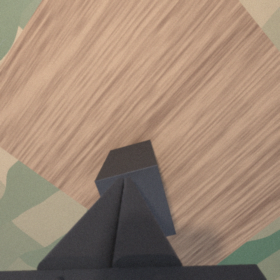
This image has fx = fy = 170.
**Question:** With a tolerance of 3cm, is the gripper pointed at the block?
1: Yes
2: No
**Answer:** 1

